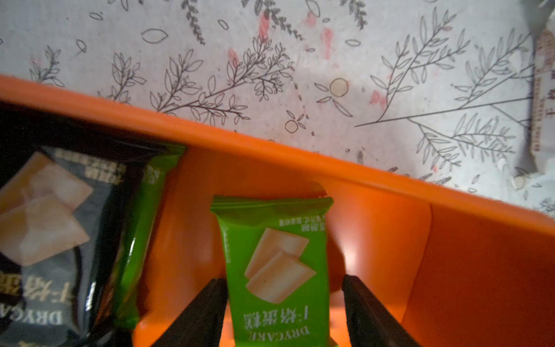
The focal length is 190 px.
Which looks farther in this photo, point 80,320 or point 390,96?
point 390,96

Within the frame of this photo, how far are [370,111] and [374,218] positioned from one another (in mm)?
49

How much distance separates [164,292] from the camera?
9.5 centimetres

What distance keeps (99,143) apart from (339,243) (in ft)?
0.337

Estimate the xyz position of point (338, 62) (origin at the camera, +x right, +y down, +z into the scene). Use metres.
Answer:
(0.027, -0.047, 0.088)

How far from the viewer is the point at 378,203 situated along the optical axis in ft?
0.315

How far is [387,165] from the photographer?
0.312 feet

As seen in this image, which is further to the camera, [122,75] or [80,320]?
[122,75]

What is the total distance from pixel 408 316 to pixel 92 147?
154 mm

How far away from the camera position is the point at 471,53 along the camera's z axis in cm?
9.0

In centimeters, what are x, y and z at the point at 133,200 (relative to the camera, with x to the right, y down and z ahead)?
(-5.0, 0.8, 6.6)

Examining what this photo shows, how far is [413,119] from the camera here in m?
0.093

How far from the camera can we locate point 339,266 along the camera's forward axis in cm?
9.8

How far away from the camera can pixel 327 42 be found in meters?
0.086

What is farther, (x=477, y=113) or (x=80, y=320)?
(x=477, y=113)

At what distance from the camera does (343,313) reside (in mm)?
101

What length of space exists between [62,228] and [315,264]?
86 mm

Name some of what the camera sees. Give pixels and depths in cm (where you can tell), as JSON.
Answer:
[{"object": "black packet", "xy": [45, 225]}, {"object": "green cookie packet", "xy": [276, 264], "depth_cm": 7.8}]
